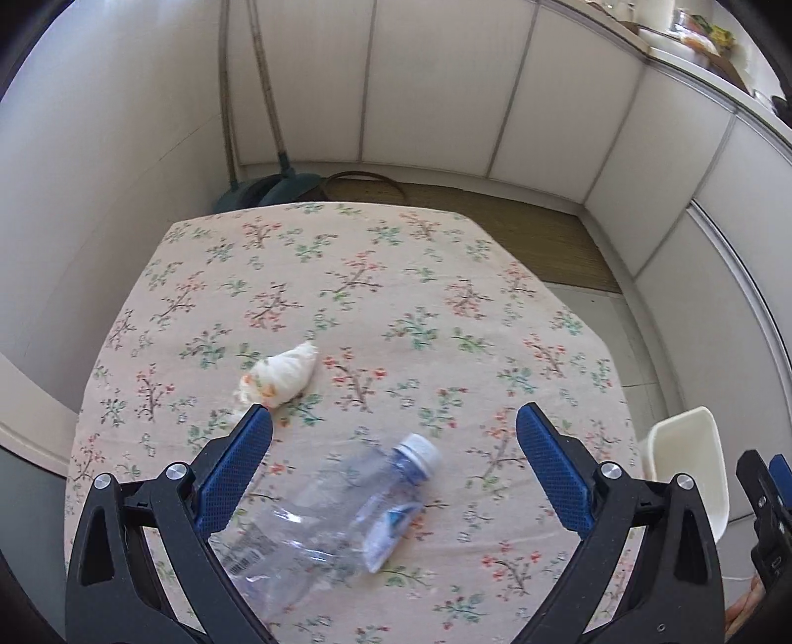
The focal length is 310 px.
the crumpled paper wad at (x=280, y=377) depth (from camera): 22.5 cm.
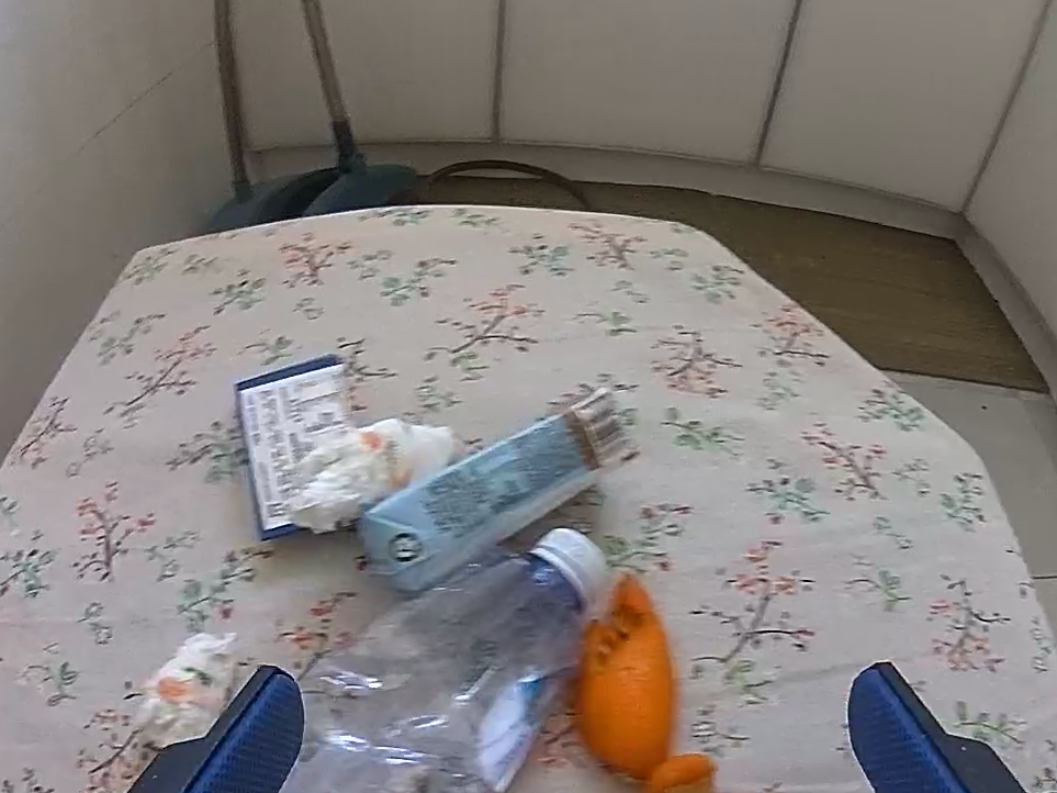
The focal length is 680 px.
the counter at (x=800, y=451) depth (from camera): 36.9 cm.
